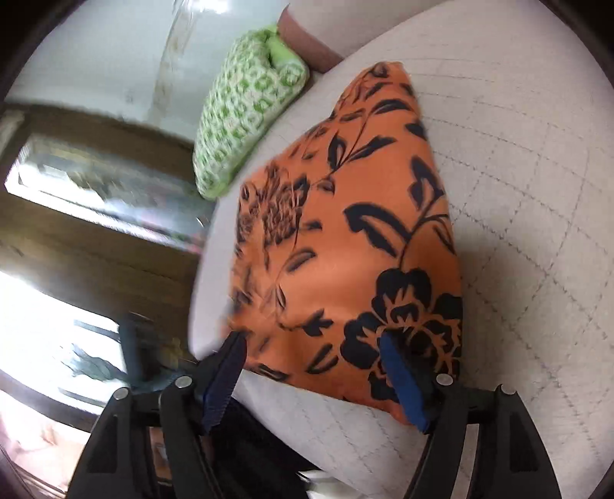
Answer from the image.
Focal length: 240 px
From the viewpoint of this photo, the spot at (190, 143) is one thousand twenty-eight millimetres away.
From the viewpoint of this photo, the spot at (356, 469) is one hundred thirty-one millimetres away.
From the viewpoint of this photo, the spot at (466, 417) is fifty millimetres away.
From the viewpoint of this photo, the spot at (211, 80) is seven hundred twenty-six millimetres away.
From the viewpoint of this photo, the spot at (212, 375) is seventy-six millimetres away.
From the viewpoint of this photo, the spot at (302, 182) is one hundred ninety-five millimetres away.
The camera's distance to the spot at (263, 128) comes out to five hundred millimetres.
